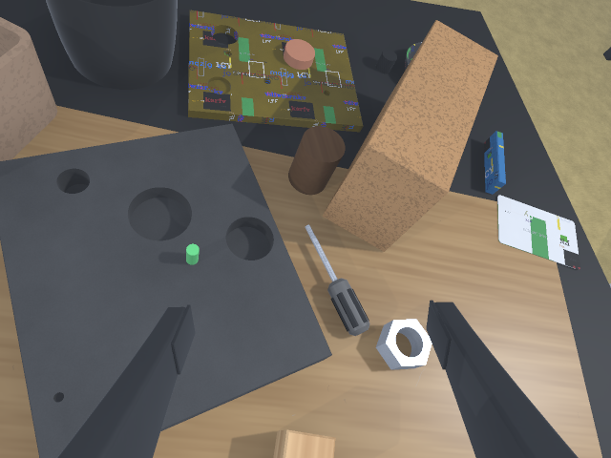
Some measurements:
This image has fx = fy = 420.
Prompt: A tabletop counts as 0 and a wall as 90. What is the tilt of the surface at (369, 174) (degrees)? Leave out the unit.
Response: 90

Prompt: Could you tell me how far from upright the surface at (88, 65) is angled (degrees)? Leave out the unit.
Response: 7

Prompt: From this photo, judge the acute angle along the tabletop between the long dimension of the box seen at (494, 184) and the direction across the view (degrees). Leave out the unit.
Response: 79

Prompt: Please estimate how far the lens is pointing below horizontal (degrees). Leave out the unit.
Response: 59

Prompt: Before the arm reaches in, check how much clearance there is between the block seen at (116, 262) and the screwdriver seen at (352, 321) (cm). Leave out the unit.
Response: 2.1

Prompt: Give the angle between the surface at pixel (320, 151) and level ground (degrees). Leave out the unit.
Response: 0

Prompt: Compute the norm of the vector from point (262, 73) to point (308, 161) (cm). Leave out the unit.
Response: 12.5

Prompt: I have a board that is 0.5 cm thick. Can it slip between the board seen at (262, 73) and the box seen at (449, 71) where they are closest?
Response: Yes.

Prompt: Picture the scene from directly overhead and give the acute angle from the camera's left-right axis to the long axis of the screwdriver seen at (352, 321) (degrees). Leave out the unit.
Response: 64

